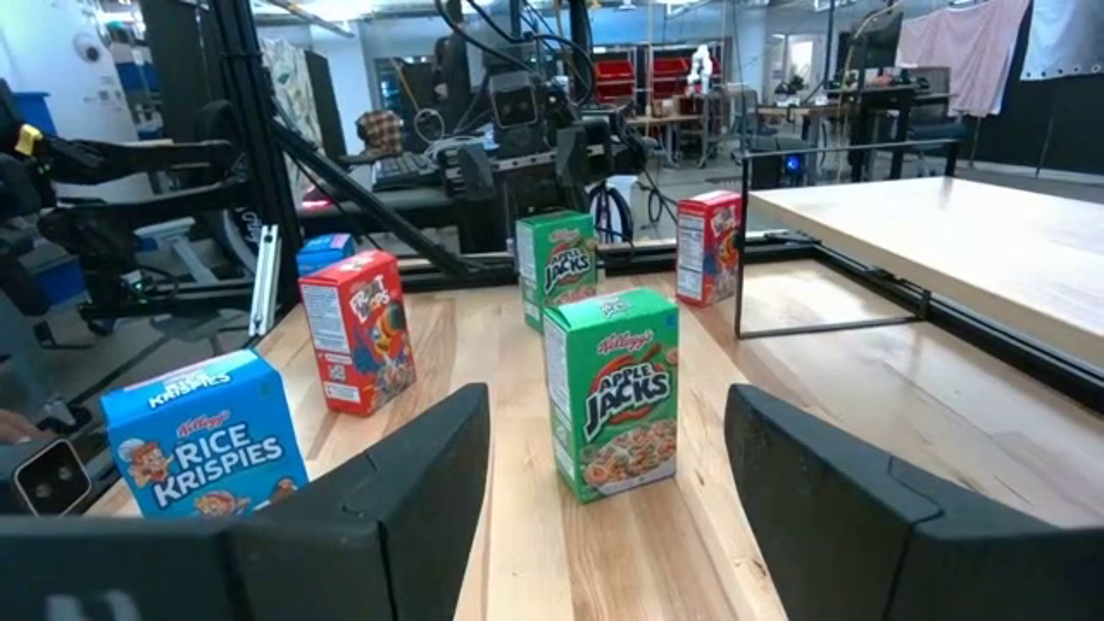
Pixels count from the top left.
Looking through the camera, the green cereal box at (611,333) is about 317 mm away.
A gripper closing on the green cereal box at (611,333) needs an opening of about 77 mm.
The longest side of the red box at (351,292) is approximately 126 mm.
